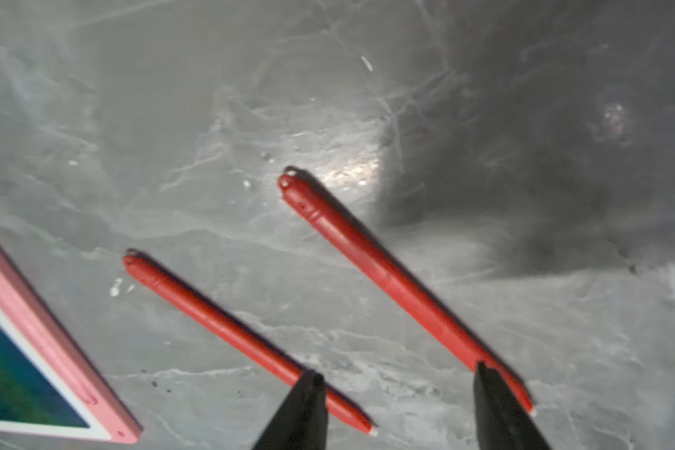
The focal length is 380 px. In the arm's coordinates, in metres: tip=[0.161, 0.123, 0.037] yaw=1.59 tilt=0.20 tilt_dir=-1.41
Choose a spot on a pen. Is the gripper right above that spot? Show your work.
Pen: at (238, 337)
Where the gripper would land: (398, 302)
Gap right in the picture ≈ -0.061 m
Gap up in the picture ≈ -0.029 m
Picture right, in the arm's axes = (cos(yaw), sin(yaw)) = (cos(1.59), sin(1.59)) = (-0.019, 1.000)
Picture up, in the arm's axes = (-sin(yaw), cos(yaw)) = (-1.000, -0.019)
Move = gap right × picture right + gap up × picture up = -0.061 × (-0.019, 1.000) + (-0.029) × (-1.000, -0.019) = (0.030, -0.060) m
Target = tip + move = (0.161, 0.123) + (0.030, -0.060) = (0.191, 0.063) m
Distance to move = √(0.030² + (-0.060)²) = 0.067 m
Lined up (within 0.02 m)? 0.067 ≥ 0.02, so no
